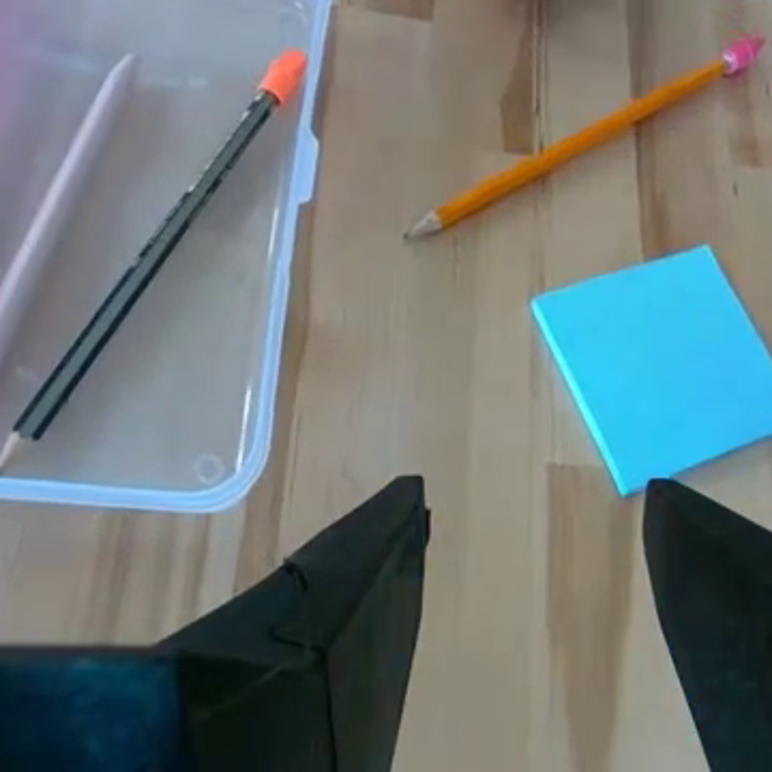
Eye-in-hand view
Prompt: If one person said the orange pencil at 577,140 is left of the dark pencil at 149,247 and another said the dark pencil at 149,247 is left of the orange pencil at 577,140, which claim would be right, the second claim or the first claim?
Response: The second claim.

Prompt: When passing the dark pencil at 149,247 over to the orange pencil at 577,140, does the object travel leftward in the photo?
Response: No.

